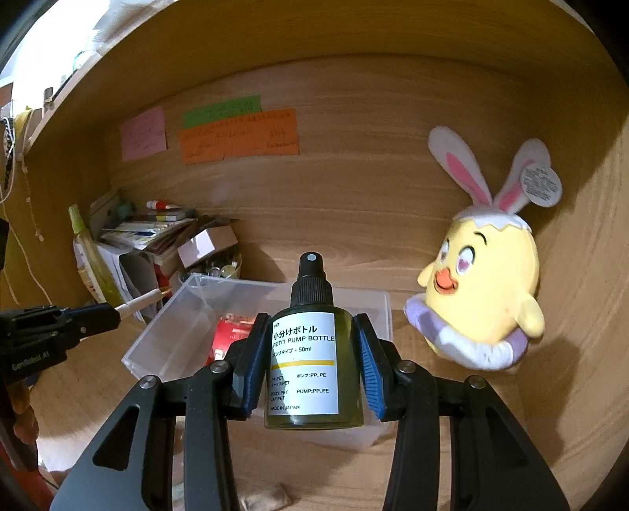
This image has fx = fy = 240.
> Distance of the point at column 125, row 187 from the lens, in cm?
40.0 centimeters
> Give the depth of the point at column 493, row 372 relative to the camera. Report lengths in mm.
218 millimeters
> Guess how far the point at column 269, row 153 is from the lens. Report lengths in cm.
31.2 centimeters
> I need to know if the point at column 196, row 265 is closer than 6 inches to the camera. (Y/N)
N
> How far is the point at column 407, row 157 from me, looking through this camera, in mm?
270 millimeters
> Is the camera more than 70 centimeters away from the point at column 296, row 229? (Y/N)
N
